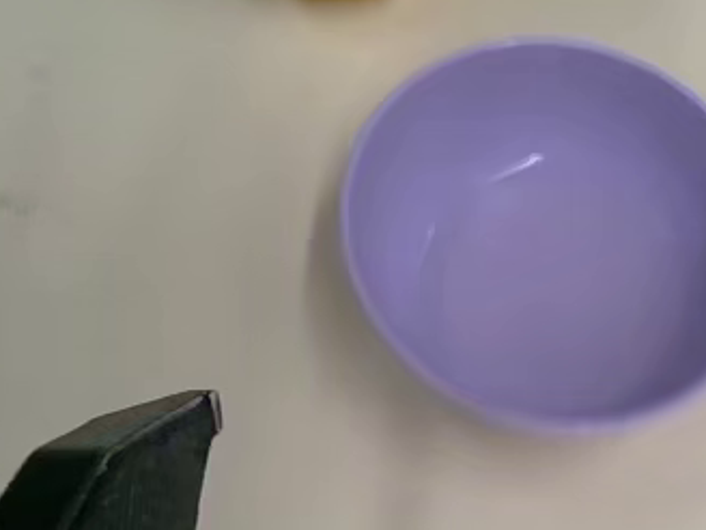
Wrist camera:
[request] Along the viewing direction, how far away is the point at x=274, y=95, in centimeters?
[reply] 30.5 centimeters
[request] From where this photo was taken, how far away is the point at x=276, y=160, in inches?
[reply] 11.5 inches
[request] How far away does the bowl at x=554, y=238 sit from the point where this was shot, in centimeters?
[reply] 27.8 centimeters
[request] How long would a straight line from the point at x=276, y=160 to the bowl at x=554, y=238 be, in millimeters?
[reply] 96 millimeters
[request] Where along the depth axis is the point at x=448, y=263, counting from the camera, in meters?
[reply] 0.274 meters
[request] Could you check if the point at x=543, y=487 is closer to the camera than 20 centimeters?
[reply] nope
